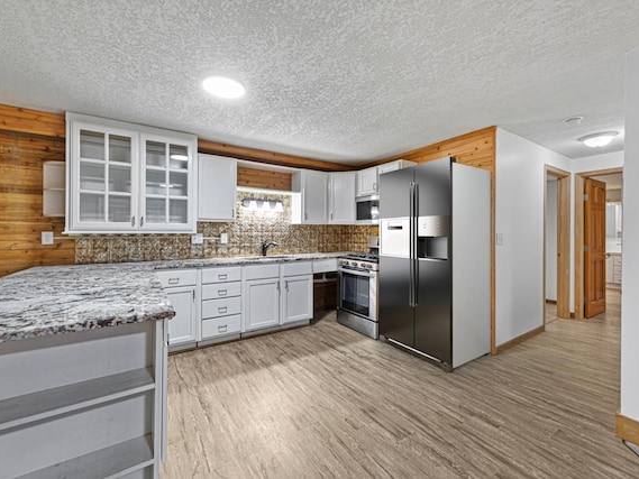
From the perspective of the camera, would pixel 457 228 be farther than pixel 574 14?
Yes

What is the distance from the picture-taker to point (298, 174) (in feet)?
14.3

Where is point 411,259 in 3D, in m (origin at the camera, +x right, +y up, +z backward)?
(0.95, -0.21, -3.00)

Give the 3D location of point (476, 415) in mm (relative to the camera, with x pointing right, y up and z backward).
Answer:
(1092, -1222, -2033)

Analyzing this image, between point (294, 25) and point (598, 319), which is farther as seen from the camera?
point (598, 319)

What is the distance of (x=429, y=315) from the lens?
9.38 feet

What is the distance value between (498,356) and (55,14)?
4252mm

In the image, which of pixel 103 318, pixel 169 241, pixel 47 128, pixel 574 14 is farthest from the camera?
pixel 169 241

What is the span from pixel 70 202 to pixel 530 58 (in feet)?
12.5

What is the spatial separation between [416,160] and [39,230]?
427 centimetres

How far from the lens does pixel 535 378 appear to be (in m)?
2.56

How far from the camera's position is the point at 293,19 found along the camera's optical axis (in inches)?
59.9

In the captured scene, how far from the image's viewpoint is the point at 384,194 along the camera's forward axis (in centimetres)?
335

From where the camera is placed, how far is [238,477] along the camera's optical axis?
1.52 m

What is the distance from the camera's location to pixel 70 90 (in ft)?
7.58

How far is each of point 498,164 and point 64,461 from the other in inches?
149

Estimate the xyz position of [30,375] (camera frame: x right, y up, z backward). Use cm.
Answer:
(-111, -52, -113)

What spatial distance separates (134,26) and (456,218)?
269 cm

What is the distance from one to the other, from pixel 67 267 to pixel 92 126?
134 centimetres

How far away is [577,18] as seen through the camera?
151cm

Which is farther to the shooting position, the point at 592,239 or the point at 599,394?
the point at 592,239

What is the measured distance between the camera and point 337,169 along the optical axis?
15.8ft

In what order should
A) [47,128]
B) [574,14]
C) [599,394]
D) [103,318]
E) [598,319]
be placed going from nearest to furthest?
[103,318], [574,14], [599,394], [47,128], [598,319]
